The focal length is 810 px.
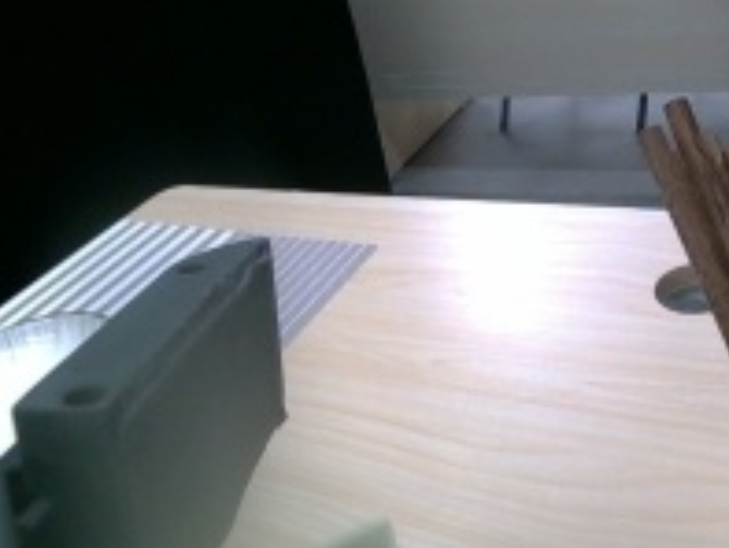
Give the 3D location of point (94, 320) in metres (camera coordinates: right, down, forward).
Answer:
(-0.183, 0.031, 0.604)

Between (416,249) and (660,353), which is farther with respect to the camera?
(416,249)

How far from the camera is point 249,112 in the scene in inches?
68.62

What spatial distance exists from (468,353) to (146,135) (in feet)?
4.545

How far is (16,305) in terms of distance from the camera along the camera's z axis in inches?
28.51

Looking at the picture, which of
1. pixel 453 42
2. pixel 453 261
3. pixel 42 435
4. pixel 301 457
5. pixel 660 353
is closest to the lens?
pixel 42 435

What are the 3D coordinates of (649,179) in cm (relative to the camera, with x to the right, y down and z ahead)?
(67.9, -22.4, 183.0)

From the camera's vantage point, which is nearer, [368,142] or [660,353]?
[660,353]

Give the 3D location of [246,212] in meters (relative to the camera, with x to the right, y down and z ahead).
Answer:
(-0.100, -0.055, 0.741)

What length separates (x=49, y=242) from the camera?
1.588 meters

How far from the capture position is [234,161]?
6.007 ft

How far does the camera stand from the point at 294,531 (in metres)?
0.417

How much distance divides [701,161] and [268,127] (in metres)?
1.605

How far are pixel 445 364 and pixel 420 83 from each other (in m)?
1.572

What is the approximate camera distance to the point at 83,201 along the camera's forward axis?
1633 mm

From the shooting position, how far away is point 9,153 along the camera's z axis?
1506 millimetres

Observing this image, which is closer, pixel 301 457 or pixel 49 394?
pixel 49 394

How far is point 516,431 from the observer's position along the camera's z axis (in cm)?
42.0

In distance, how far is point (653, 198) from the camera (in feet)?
5.795

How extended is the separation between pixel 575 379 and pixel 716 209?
0.256 m

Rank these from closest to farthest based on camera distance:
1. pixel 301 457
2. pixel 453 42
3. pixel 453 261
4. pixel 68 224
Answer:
pixel 301 457 < pixel 453 261 < pixel 68 224 < pixel 453 42

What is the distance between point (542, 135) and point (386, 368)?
5.930 feet

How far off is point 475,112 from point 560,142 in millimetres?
377
